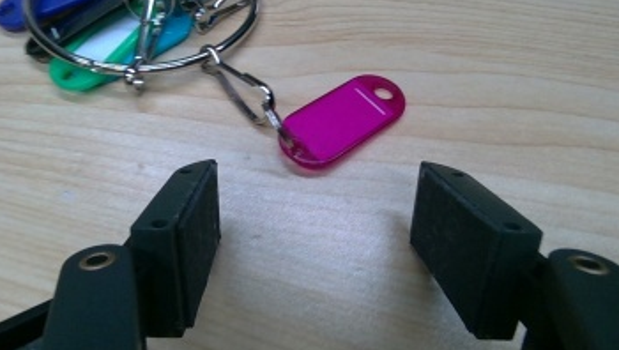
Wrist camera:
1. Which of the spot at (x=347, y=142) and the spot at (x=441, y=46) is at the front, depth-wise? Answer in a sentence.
Between the spot at (x=441, y=46) and the spot at (x=347, y=142), the nearer to the camera turns out to be the spot at (x=347, y=142).
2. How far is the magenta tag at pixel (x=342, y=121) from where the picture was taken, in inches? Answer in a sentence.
The scene depth at the magenta tag at pixel (x=342, y=121) is 5.0 inches.
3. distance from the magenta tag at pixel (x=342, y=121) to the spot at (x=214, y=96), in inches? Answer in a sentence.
The distance of the magenta tag at pixel (x=342, y=121) from the spot at (x=214, y=96) is about 1.8 inches.
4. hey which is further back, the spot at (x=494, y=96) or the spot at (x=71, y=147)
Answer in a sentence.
Given the spot at (x=494, y=96) and the spot at (x=71, y=147), the farther one from the lens is the spot at (x=494, y=96).
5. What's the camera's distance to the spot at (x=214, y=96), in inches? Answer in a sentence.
The camera is separated from the spot at (x=214, y=96) by 5.2 inches.
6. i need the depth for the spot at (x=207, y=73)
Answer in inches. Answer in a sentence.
From the viewpoint of this photo, the spot at (x=207, y=73) is 5.4 inches away.
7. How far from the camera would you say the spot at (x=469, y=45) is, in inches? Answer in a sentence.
In this image, the depth of the spot at (x=469, y=45) is roughly 6.0 inches.
